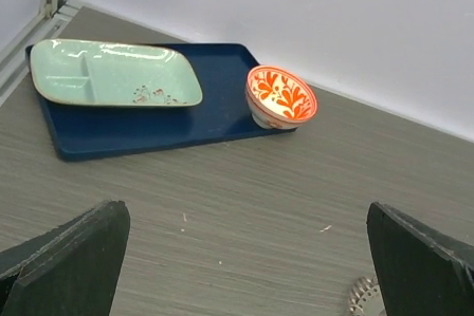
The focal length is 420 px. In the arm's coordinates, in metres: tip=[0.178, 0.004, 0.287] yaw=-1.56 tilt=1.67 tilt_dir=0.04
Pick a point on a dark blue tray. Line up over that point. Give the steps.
Dark blue tray: at (85, 132)
Spot straight below the gripper: below the image
Offset right in the image ~ -0.116 m
Offset up in the image ~ 0.288 m
Image right, in the arm's axes = (cos(yaw), sin(yaw)) = (cos(-1.56), sin(-1.56)) = (0.011, -1.000)
Image up, in the arm's axes = (-sin(yaw), cos(yaw)) = (1.000, 0.011)
Move = offset right * image right + offset up * image up = -0.116 * (0.011, -1.000) + 0.288 * (1.000, 0.011) = (0.287, 0.119) m
Target = tip + move = (0.178, 0.004) + (0.287, 0.119) = (0.465, 0.123) m
Distance to move = sqrt(0.287**2 + 0.119**2) = 0.311 m
Lined up before the move (within 0.02 m)? 0.311 >= 0.02, so no
